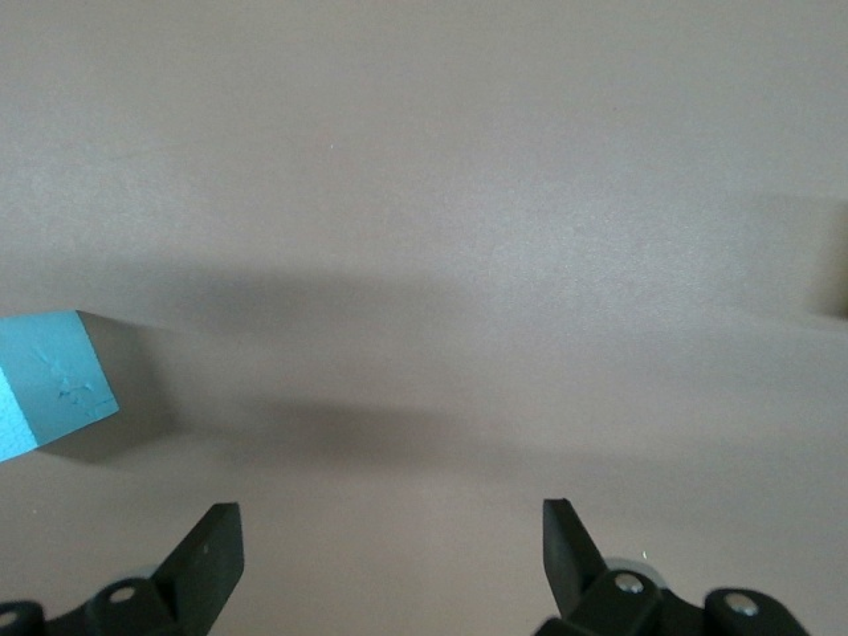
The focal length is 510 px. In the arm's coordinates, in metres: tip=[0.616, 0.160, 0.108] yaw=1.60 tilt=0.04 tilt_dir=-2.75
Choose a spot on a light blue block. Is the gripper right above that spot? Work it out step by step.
Light blue block: pixel (54, 387)
Spot straight below the gripper: (408, 415)
Offset right in the picture: about -0.163 m
Offset up in the picture: about 0.025 m
Picture right, in the arm's axes = (cos(yaw), sin(yaw)) = (cos(1.60), sin(1.60)) = (-0.029, 1.000)
Picture up, in the arm's axes = (-sin(yaw), cos(yaw)) = (-1.000, -0.029)
Move = offset right * picture right + offset up * picture up = -0.163 * (-0.029, 1.000) + 0.025 * (-1.000, -0.029) = (-0.020, -0.164) m
Goal = tip + move = (0.616, 0.160) + (-0.020, -0.164) = (0.596, -0.004) m
Distance to move = sqrt((-0.020)^2 + (-0.164)^2) = 0.165 m
Lined up (within 0.02 m)? 0.165 >= 0.02, so no
